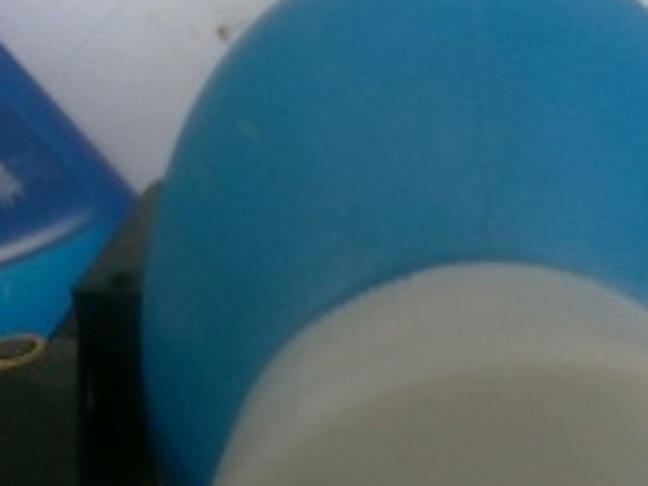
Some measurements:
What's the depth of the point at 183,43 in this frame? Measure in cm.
Maybe 32.7 cm.
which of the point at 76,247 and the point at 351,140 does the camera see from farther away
That's the point at 76,247.
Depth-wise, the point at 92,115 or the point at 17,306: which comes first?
the point at 17,306
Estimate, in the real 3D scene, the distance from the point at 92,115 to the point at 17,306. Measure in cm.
~15.0 cm
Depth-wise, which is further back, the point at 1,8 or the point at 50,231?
That would be the point at 1,8.
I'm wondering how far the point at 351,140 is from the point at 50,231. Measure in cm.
roughly 20.3 cm
